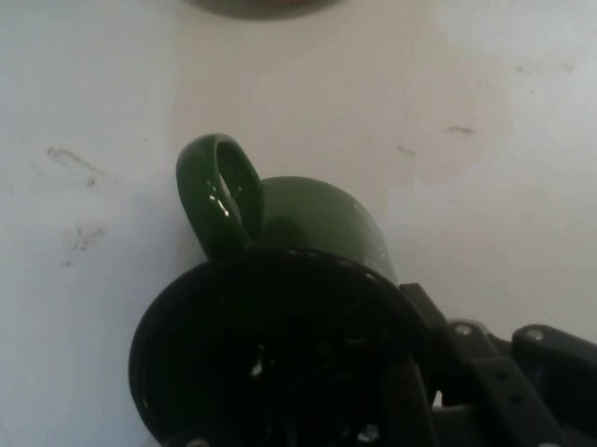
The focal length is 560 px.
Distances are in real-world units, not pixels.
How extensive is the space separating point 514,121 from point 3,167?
24.1cm

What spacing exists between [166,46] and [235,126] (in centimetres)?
4.9

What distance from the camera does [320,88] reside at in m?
0.26

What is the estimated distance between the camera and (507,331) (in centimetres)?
25.2

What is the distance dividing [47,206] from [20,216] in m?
0.01

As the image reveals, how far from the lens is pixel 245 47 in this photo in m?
0.26

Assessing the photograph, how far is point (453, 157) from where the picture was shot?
9.78 inches

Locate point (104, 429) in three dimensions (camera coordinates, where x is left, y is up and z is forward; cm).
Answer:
(9.7, -10.4, 28.4)

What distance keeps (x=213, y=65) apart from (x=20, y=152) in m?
0.10

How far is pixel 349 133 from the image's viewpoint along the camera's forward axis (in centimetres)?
25.4

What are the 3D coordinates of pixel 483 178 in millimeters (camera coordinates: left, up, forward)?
(-80, 19, 247)

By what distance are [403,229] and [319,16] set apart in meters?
0.10

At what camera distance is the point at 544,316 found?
0.818 ft

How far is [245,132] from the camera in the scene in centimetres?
26.2

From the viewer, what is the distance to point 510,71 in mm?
242

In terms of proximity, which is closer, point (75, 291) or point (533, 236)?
point (533, 236)

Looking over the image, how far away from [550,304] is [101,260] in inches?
8.22

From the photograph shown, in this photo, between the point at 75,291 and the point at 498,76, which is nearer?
the point at 498,76

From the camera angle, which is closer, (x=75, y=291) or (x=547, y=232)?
(x=547, y=232)

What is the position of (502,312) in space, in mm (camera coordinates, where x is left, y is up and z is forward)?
(-90, -40, 252)

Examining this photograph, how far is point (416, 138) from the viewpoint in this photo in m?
0.25
